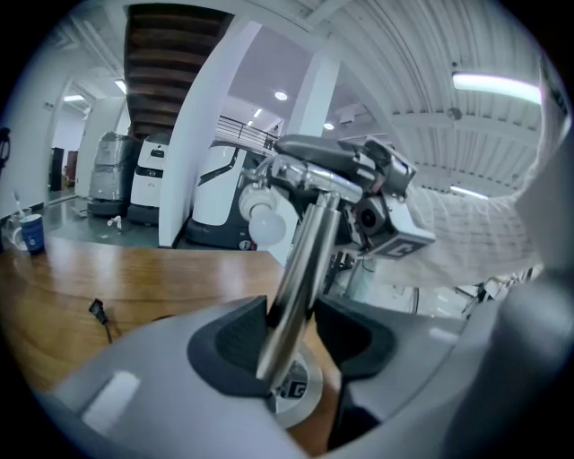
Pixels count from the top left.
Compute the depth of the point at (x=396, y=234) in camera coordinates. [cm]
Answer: 10.3 cm
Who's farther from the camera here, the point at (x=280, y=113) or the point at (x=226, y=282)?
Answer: The point at (x=280, y=113)
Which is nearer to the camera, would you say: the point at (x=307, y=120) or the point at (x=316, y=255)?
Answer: The point at (x=316, y=255)
